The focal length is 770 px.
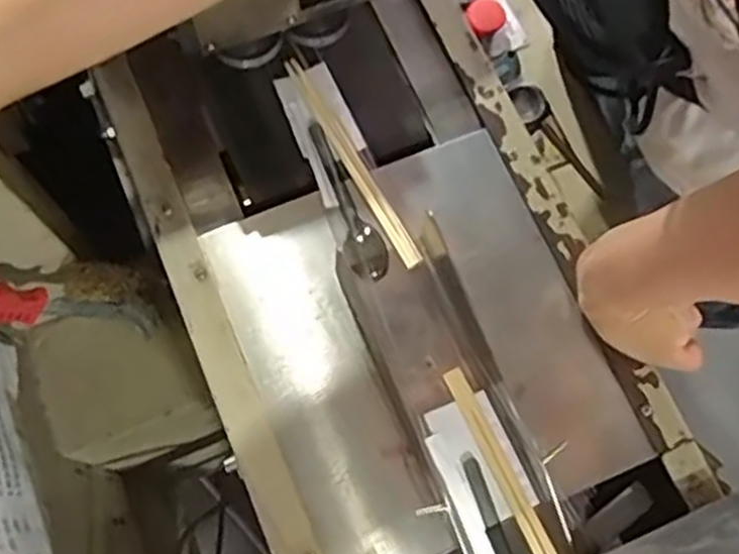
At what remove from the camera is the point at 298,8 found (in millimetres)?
544

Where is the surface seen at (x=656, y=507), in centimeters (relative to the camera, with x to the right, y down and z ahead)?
(19.0, 15.3, 51.8)

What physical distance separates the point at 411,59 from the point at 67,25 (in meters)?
0.354

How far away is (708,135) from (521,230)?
142 mm

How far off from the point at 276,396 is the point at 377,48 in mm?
279

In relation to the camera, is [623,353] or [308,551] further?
[623,353]

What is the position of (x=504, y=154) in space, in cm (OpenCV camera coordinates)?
(10.3, -9.4, 59.6)

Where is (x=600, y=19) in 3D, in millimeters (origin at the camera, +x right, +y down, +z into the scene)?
(150, -168, 509)

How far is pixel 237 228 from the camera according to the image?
1.856 ft

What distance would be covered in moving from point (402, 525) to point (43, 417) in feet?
1.145

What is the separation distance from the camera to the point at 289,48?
0.592 m

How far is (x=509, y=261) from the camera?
0.573 metres

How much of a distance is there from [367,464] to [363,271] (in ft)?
0.447

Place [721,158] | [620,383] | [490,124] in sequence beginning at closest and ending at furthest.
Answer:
[721,158] < [620,383] < [490,124]

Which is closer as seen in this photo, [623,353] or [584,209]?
[623,353]

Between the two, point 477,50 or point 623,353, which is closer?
point 623,353

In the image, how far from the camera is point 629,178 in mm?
731

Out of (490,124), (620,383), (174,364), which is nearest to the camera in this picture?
(620,383)

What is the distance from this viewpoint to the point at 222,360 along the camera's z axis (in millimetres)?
536

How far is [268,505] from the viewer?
502 mm

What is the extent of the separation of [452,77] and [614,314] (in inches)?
8.96

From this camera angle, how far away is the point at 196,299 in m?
0.549

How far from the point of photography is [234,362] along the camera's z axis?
1.755ft
